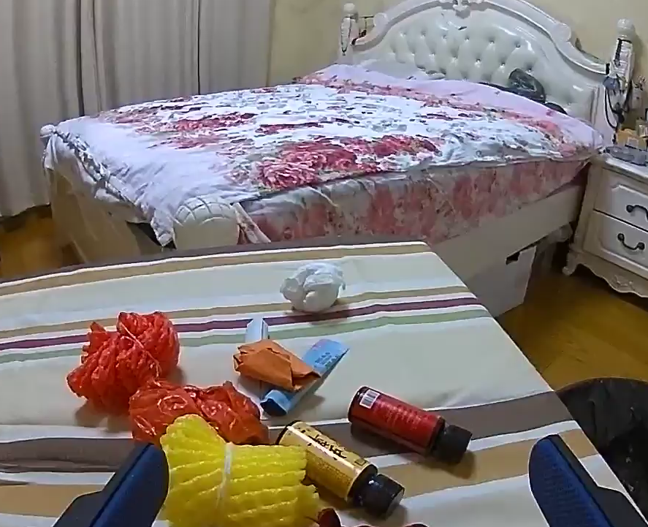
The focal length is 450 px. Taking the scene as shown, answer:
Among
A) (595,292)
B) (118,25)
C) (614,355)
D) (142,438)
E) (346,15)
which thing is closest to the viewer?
(142,438)

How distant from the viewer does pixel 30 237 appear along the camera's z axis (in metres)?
2.224

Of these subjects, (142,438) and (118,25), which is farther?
(118,25)

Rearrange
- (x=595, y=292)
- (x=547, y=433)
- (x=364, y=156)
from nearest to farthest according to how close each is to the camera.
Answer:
(x=547, y=433), (x=364, y=156), (x=595, y=292)

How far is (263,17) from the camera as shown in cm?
295.2

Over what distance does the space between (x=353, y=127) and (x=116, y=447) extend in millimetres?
990

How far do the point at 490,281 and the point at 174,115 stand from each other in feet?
3.764

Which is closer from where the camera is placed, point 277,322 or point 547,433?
point 547,433

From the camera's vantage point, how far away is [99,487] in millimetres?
207

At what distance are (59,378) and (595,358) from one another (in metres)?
1.482

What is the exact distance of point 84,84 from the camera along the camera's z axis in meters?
2.292

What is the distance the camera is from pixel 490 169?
1.076 metres

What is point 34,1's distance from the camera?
1.895 meters

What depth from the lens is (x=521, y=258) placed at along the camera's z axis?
55.97 inches

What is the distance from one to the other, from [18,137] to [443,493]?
2882 mm

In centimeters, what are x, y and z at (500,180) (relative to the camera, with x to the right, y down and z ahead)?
(47.0, -23.2, 113.0)

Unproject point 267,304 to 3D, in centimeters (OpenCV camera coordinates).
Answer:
(-4.8, 3.4, 37.7)

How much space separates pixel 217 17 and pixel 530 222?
2.506m

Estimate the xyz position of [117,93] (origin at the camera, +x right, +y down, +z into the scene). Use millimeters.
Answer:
(-1306, -1111, 2492)

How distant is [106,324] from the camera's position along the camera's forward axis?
0.351 meters

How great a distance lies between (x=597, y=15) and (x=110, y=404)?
94.45 inches

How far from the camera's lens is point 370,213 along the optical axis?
0.841m
